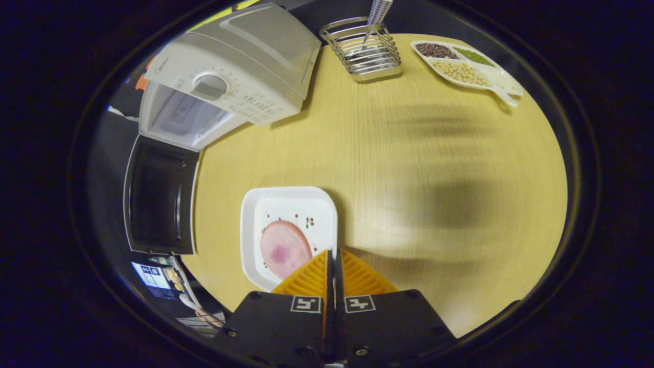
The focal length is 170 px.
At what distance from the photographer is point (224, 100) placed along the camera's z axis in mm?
139

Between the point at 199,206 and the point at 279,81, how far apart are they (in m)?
0.408

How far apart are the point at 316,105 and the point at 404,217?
0.195 m

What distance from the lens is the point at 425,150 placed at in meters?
0.131

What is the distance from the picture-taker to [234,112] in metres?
0.170

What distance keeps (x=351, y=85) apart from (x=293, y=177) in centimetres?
16.4

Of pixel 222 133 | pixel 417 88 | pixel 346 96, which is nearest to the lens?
pixel 417 88

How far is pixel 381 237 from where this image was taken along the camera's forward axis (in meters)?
0.138

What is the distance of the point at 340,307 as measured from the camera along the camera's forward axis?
0.203 ft

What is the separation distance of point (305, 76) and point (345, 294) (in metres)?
0.282

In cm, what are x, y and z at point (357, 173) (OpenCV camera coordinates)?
(2.8, -1.7, 15.9)

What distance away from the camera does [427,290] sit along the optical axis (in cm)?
10.5

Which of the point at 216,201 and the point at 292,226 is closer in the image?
the point at 292,226

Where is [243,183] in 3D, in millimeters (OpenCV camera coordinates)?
(-143, -8, 246)

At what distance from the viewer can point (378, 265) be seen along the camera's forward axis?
134 mm

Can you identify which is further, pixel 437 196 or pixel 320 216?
pixel 320 216

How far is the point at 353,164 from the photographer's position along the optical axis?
0.163 m
